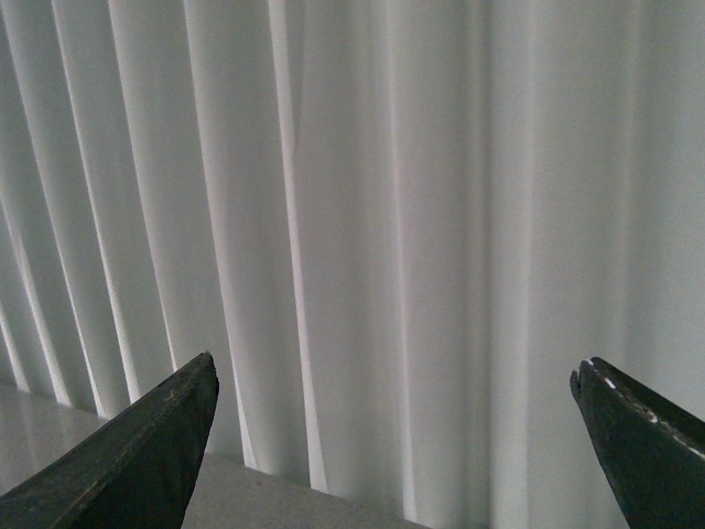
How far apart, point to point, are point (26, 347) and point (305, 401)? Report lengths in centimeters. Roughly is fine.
78
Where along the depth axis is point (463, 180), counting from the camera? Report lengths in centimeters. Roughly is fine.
51
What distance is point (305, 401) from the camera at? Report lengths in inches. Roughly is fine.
28
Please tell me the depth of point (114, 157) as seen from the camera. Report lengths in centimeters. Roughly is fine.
72
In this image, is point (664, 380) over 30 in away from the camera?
nope
